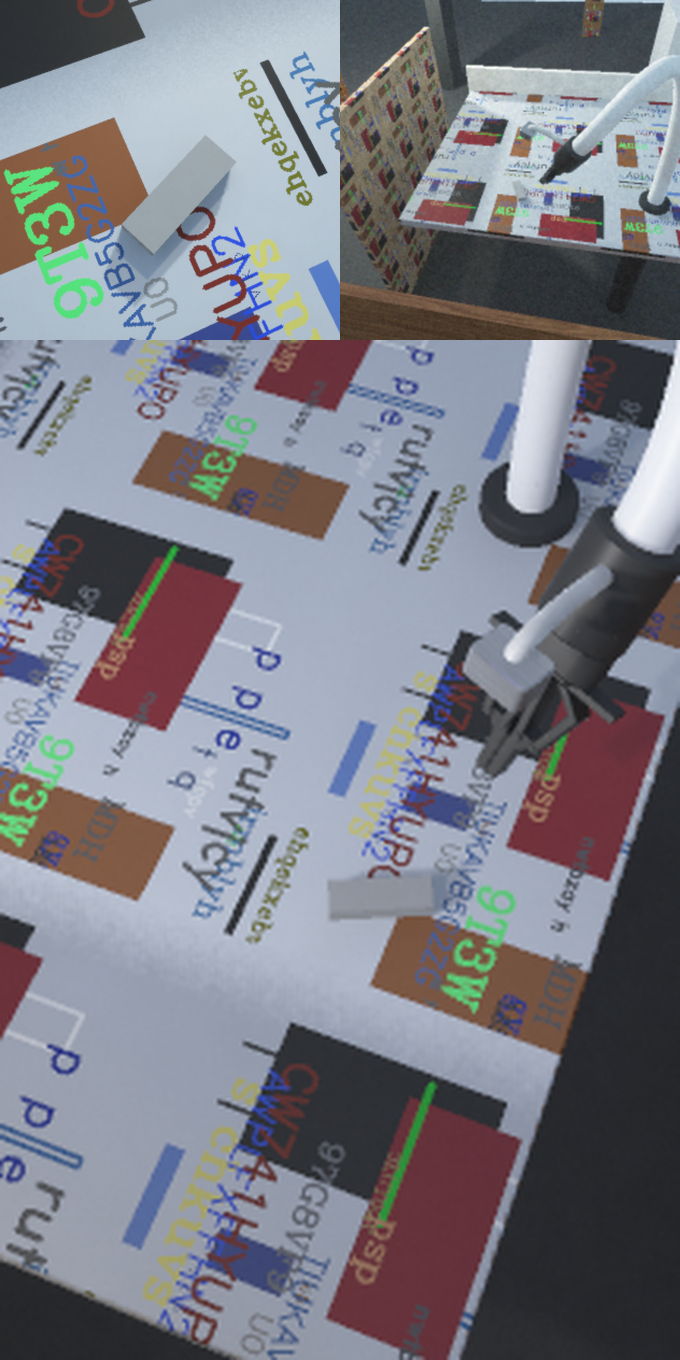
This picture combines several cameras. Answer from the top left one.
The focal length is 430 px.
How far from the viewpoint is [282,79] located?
321 millimetres

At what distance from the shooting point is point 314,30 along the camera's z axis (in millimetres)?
336

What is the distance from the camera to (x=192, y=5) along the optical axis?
329 mm

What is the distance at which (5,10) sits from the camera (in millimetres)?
311

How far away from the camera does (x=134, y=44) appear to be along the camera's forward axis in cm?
31.5

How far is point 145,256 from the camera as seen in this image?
27.5 centimetres

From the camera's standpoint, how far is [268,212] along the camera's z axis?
293 mm
